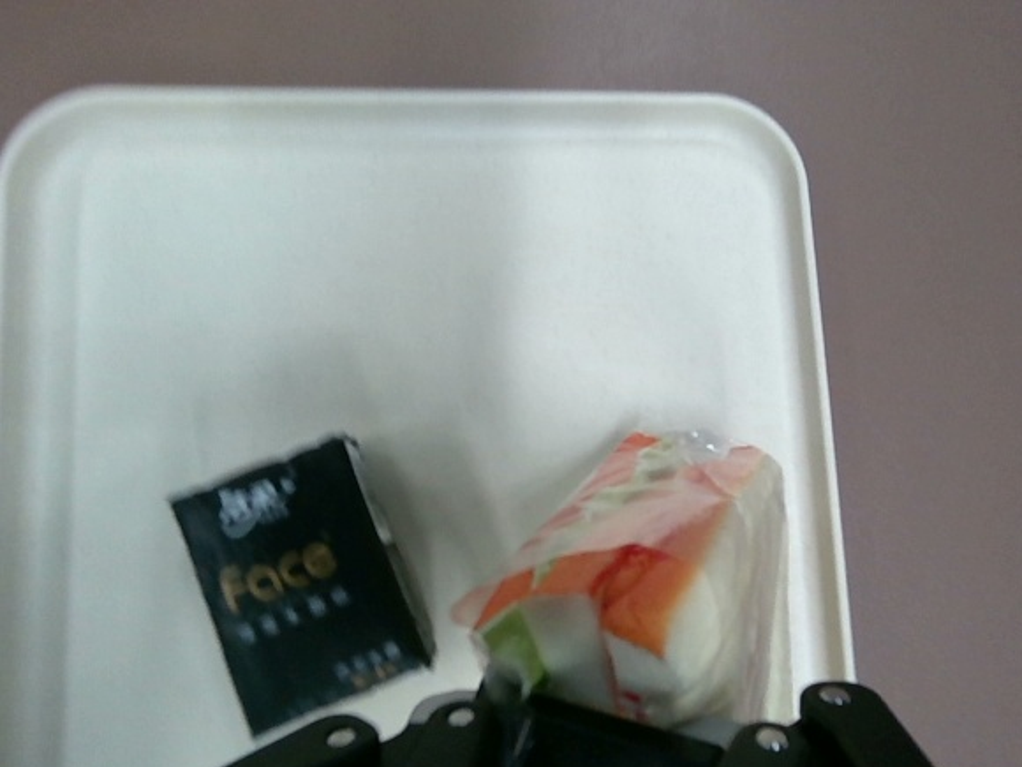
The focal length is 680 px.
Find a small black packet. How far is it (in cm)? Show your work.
Pixel: (319, 618)
Opposite edges: (259, 467), (346, 694)
Apparent size = sqrt((346 - 259)^2 + (694 - 467)^2) = 243 px
True size: about 6.9 cm
Distance from the camera = focal length * true size / apparent size = 680 * 6.9 / 243 = 19.3 cm
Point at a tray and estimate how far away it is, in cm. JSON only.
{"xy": [480, 282], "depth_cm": 23.7}
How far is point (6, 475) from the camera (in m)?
0.211
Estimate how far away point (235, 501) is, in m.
0.193
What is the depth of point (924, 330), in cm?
25.4
